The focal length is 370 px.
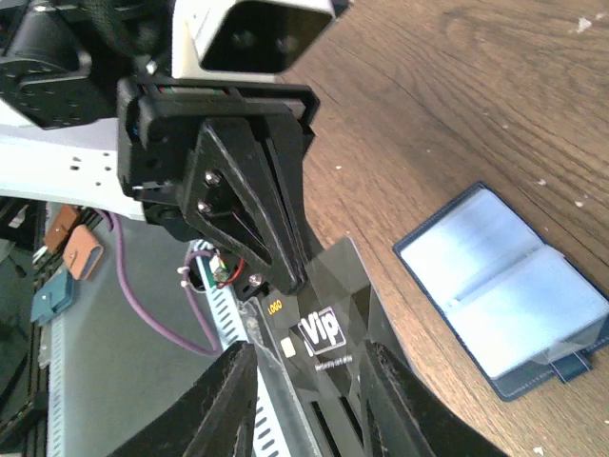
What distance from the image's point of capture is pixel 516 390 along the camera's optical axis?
0.269 metres

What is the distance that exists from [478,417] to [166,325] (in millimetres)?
404

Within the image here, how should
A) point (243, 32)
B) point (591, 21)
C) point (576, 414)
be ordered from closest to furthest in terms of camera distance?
1. point (243, 32)
2. point (576, 414)
3. point (591, 21)

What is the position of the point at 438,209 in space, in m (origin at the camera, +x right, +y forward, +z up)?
(0.131, 0.357, 0.018)

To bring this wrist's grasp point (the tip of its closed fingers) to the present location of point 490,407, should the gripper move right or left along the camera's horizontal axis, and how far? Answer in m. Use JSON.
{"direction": "right", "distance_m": 0.141}

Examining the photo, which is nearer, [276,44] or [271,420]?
[276,44]

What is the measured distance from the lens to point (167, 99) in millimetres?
152

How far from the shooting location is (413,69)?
0.437m

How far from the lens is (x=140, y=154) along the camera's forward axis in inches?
6.43

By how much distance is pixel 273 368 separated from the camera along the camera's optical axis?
1.303 feet

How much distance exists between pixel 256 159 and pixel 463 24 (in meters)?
0.387

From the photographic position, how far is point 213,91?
0.168 m

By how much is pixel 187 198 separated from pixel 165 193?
19.6 centimetres

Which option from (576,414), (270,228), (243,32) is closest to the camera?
(243,32)

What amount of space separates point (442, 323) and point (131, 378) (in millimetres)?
433

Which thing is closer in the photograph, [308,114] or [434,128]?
[308,114]

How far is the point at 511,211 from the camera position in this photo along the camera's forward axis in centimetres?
30.8

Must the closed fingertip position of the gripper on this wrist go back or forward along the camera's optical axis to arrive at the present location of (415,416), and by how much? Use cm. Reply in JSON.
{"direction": "back", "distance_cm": 3.7}

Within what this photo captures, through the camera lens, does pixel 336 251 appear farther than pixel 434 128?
No

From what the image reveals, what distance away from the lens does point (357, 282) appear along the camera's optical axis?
130 millimetres

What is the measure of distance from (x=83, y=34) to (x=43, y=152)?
192 millimetres

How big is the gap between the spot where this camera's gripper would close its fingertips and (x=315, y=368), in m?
0.072

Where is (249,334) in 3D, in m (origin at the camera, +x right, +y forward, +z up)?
(-0.061, 0.427, -0.122)

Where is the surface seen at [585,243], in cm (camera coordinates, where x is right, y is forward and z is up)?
(21.7, 28.1, -1.1)

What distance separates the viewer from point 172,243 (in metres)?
0.578

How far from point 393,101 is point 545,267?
0.825 ft

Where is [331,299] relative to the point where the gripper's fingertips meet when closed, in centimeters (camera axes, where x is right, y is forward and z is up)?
(1.0, 4.8, 0.7)
